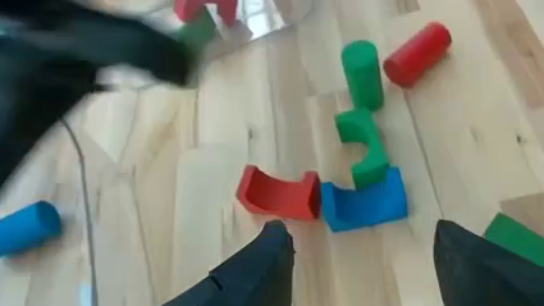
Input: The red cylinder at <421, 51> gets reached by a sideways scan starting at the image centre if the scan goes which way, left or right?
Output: right
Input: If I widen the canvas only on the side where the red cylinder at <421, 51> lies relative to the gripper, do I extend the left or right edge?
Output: right
